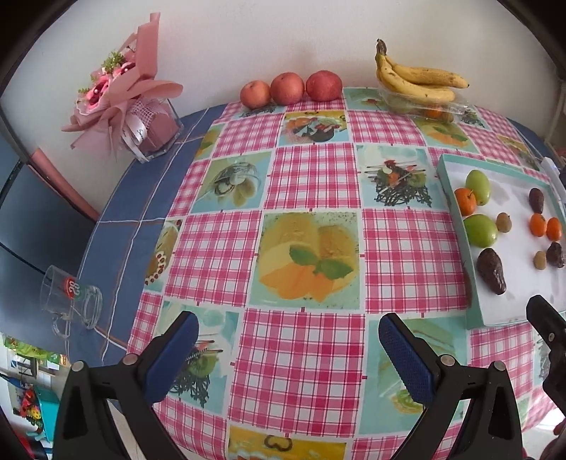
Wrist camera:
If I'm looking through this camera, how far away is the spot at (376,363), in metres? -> From the lens, the spot at (376,363) is about 0.167 metres away.
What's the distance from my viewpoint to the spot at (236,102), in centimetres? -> The range from the camera to the spot at (236,102) is 46.2 centimetres.
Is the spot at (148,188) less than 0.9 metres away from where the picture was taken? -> yes
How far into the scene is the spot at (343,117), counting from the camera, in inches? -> The camera is separated from the spot at (343,117) by 13.0 inches.
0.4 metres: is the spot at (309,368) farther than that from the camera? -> no
